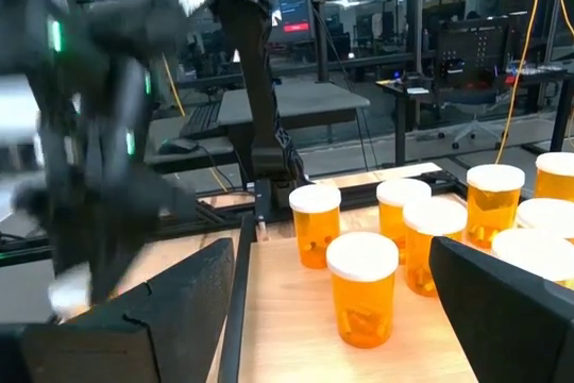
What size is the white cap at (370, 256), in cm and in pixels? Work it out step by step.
Physical size ≈ 4.5 cm
Edges: (326, 256), (398, 256)
Size in the image = 398 - 326 = 72 px
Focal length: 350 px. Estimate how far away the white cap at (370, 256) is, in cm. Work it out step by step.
Depth = focal length · physical size / size in the image = 350 · 4.5 / 72 = 21.9 cm
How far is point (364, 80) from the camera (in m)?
3.549
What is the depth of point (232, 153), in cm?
105.4
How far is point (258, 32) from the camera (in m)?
0.540
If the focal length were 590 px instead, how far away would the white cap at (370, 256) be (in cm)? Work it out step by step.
Depth = focal length · physical size / size in the image = 590 · 4.5 / 72 = 36.9 cm
